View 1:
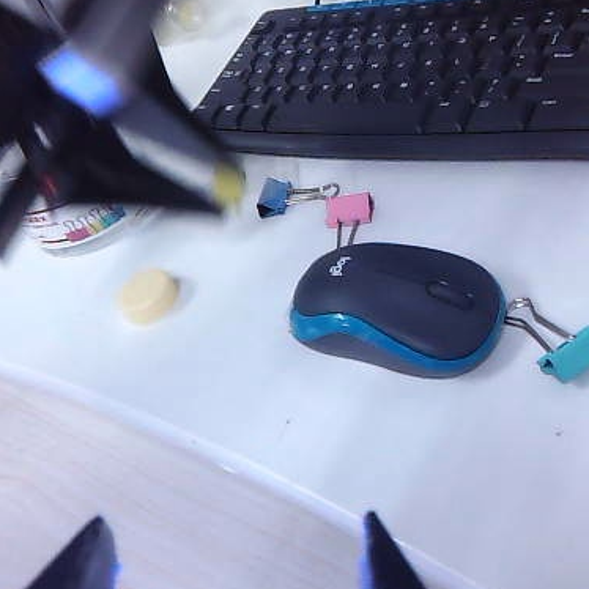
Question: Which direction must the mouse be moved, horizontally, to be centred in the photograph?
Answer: Left.

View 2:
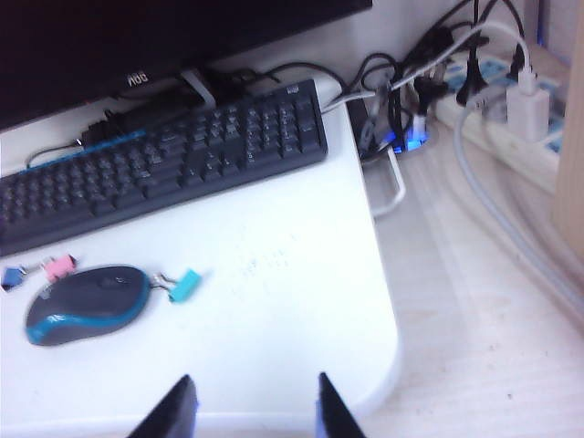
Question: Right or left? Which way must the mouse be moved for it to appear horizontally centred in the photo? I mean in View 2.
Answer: Right.

